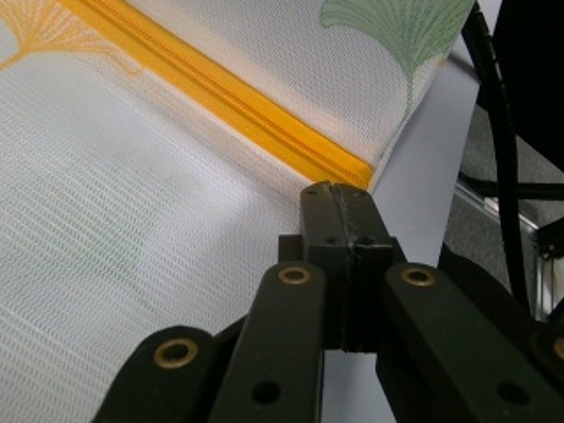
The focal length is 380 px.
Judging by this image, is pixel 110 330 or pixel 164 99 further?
pixel 164 99

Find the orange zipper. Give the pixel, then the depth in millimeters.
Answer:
[221,94], 117 millimeters

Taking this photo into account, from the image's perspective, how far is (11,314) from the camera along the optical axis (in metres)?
0.077

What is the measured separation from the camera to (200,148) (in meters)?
0.108

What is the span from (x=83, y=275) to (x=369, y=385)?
7.4 cm

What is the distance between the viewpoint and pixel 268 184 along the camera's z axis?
4.46 inches

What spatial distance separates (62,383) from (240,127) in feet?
0.258

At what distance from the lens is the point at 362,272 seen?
0.074m

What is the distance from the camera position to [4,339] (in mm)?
76

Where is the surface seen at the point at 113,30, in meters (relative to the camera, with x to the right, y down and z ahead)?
(-0.050, -0.053, 0.114)

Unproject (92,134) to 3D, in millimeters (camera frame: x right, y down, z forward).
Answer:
(-48, -19, 98)

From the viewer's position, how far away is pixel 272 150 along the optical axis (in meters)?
0.118

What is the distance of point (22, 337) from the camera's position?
0.076 meters

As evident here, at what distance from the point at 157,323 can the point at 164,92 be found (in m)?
0.067

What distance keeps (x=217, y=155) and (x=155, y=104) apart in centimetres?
2.3

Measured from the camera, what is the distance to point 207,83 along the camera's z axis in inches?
4.62
